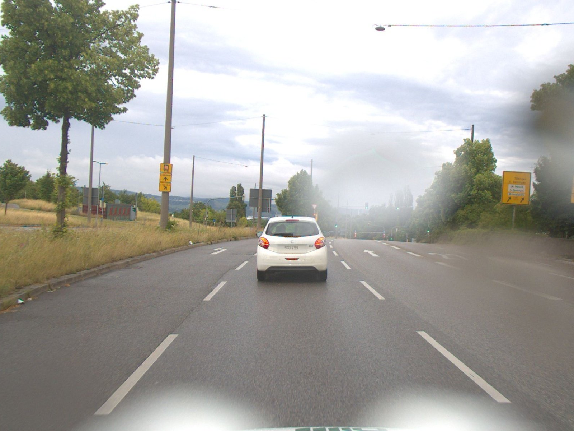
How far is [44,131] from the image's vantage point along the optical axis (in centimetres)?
1905

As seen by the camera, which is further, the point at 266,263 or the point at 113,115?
the point at 113,115

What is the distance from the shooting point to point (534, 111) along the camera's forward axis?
25.8 metres

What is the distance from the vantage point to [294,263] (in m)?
12.6

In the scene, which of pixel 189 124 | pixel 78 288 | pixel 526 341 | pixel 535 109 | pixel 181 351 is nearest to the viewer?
pixel 181 351

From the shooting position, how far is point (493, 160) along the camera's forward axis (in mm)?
53651

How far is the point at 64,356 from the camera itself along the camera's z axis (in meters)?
6.33

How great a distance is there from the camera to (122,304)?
33.0 feet

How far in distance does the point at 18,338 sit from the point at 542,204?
29267mm

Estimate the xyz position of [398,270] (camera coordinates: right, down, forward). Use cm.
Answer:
(318, 151, 1647)

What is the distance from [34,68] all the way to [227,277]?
7922 millimetres

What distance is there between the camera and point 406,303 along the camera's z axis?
10.4m

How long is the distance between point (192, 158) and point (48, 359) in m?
24.2

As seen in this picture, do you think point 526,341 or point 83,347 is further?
point 526,341

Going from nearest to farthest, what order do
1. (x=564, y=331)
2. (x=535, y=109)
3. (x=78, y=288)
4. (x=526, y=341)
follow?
1. (x=526, y=341)
2. (x=564, y=331)
3. (x=78, y=288)
4. (x=535, y=109)

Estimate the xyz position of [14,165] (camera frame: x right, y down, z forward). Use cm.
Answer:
(-2950, -520, 6411)

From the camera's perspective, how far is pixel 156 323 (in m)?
8.25

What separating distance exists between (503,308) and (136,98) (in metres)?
13.5

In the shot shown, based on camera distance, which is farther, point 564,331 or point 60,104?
point 60,104

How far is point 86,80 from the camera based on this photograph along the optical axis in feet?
54.7

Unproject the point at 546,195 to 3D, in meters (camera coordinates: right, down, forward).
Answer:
(14.12, -1.02, 30.90)

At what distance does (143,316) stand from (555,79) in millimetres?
24269

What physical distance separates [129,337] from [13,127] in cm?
1234
